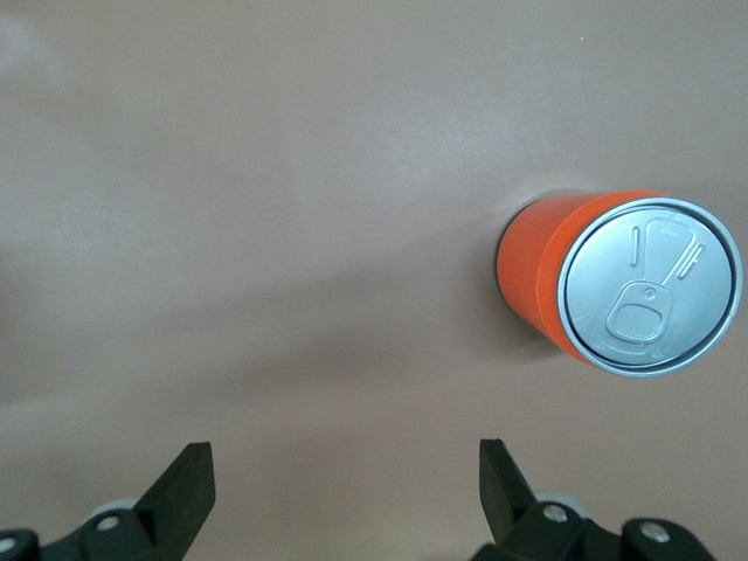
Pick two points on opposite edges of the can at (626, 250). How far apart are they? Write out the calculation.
Real size ~ 16.4 cm
Endpoints: (588, 363), (648, 190)
Size in the image = sqrt((648 - 588)**2 + (363 - 190)**2) = 183 px
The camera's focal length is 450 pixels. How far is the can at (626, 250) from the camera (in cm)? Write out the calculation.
Depth = focal length * real size / size in the image = 450 * 16.4 / 183 = 40.3 cm
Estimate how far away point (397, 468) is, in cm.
66.9
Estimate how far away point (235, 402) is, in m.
0.66
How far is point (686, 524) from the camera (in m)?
0.67
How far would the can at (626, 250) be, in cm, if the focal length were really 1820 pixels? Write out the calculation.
Depth = focal length * real size / size in the image = 1820 * 16.4 / 183 = 163.1 cm
